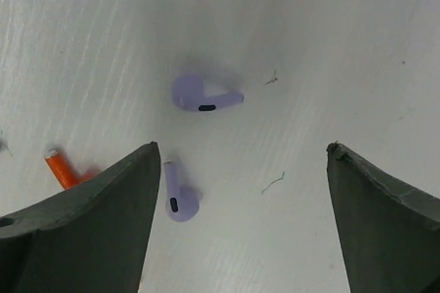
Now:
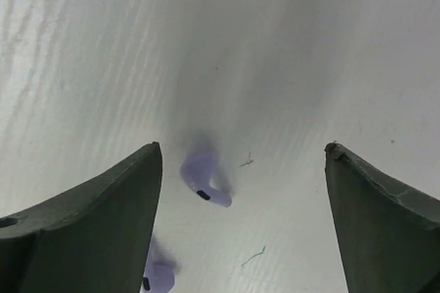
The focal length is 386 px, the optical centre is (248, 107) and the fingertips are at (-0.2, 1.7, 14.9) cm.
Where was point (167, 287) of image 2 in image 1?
[193, 211]
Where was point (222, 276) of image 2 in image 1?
[242, 202]
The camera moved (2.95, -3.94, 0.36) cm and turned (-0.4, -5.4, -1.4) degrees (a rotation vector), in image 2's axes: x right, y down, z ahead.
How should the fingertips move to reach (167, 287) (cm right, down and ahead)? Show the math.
Match in image 1: (193, 211)
Lens distortion: small
Corrected for the turn = (193, 211) rotated by (0.4, 5.4, 1.4) degrees = (227, 206)
Shift in y = 206 - 287 = -81 px
Pixels from centre = 206 - 107 = 99 px
Depth = (focal length × move down - pixels from centre × move ahead) / shift = (386 × (-3.94) - 99 × 0.36) / (-81) = (-1520.84 - 35.64) / (-81) = -1556.48 / (-81) = 19.2 cm
Right of the camera = (x - centre x) × depth / focal length = (167 - 248) × 19.2 / 386 = -4.0 cm
Down from the camera = (y - centre y) × depth / focal length = (287 - 107) × 19.2 / 386 = 9.0 cm
From the fingertips = (right, down, depth) - fingertips = (-4.0, 9.0, 19.2) - (-0.2, 1.7, 14.9) = (-3.8, 7.3, 4.3) cm
Is that point where the fingertips would close? no
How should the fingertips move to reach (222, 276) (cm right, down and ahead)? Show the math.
Match in image 1: (242, 202)
Lens distortion: small
Corrected for the turn = (242, 202) rotated by (0.4, 5.4, 1.4) degrees = (276, 200)
Shift in y = 200 - 276 = -76 px
Pixels from centre = 200 - 107 = 93 px
Depth = (focal length × move down - pixels from centre × move ahead) / shift = (386 × (-3.94) - 93 × 0.36) / (-76) = (-1520.84 - 33.48) / (-76) = -1554.32 / (-76) = 20.5 cm
Right of the camera = (x - centre x) × depth / focal length = (222 - 248) × 20.5 / 386 = -1.4 cm
Down from the camera = (y - centre y) × depth / focal length = (276 - 107) × 20.5 / 386 = 9.0 cm
From the fingertips = (right, down, depth) - fingertips = (-1.4, 9.0, 20.5) - (-0.2, 1.7, 14.9) = (-1.2, 7.3, 5.6) cm
Is that point where the fingertips would close? no
